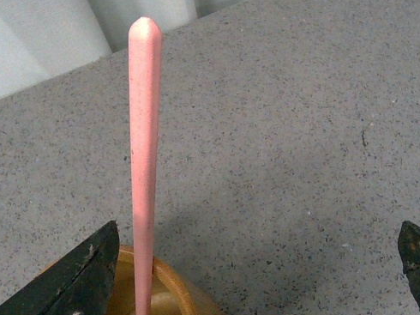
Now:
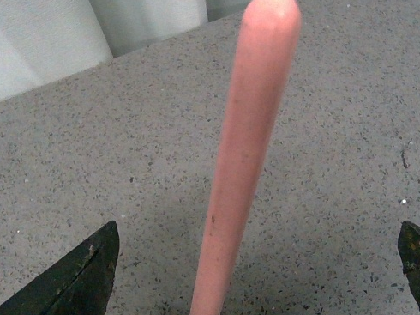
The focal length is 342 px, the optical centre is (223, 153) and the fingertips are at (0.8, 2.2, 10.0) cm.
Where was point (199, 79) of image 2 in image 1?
[186, 70]
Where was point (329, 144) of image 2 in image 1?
[298, 126]
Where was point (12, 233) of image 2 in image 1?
[25, 204]
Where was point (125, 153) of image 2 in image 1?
[120, 136]
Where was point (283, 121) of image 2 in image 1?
[258, 106]
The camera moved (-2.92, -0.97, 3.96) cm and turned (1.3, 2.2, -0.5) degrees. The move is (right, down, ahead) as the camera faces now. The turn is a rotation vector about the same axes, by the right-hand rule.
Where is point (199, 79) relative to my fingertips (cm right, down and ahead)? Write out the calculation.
Match in image 1: (186, 70)
Lens distortion: small
Without the rotation = (186, 70) rotated by (-1.3, -2.2, 0.5) degrees = (174, 77)
Parallax in x = 174 - 199 = -25 px
Pixels from centre = 174 - 223 = -49 px
Depth = (focal length * move right - pixels from centre * move ahead) / parallax = (342 * (-2.92) - (-49) * 3.96) / (-25) = (-998.64 - (-194.04)) / (-25) = -804.6 / (-25) = 32.2 cm
Right of the camera = (x - centre x) * depth / focal length = (199 - 223) * 32.2 / 342 = -2.3 cm
Down from the camera = (y - centre y) * depth / focal length = (79 - 153) * 32.2 / 342 = -7.0 cm
From the fingertips = (right, down, depth) - fingertips = (-2.3, -7.0, 32.2) - (0.8, 2.2, 10.0) = (-3.1, -9.2, 22.2) cm
Would closing now pinch that exact spot? no
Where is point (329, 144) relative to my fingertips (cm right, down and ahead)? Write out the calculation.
Match in image 1: (298, 126)
Lens distortion: small
Without the rotation = (298, 126) rotated by (-1.3, -2.2, 0.5) degrees = (284, 135)
Parallax in x = 284 - 329 = -45 px
Pixels from centre = 284 - 223 = 61 px
Depth = (focal length * move right - pixels from centre * move ahead) / parallax = (342 * (-2.92) - 61 * 3.96) / (-45) = (-998.64 - 241.56) / (-45) = -1240.2 / (-45) = 27.6 cm
Right of the camera = (x - centre x) * depth / focal length = (329 - 223) * 27.6 / 342 = 8.6 cm
Down from the camera = (y - centre y) * depth / focal length = (144 - 153) * 27.6 / 342 = -0.7 cm
From the fingertips = (right, down, depth) - fingertips = (8.6, -0.7, 27.6) - (0.8, 2.2, 10.0) = (7.8, -2.9, 17.6) cm
Would closing now pinch that exact spot? no
